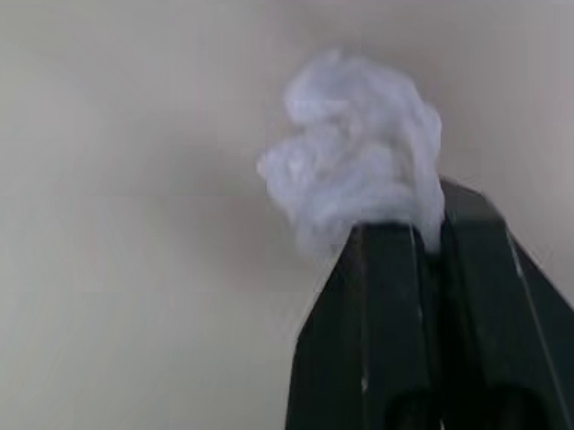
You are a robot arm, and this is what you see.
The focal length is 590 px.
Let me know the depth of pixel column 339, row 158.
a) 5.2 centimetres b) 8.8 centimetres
b
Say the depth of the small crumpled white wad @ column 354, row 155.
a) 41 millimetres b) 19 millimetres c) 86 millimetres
c
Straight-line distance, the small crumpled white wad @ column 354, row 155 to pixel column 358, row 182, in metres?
0.006 metres.
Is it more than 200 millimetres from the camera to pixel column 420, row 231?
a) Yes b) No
b
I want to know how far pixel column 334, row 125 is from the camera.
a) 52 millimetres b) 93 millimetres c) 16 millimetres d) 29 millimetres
b
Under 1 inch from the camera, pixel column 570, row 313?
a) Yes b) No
b
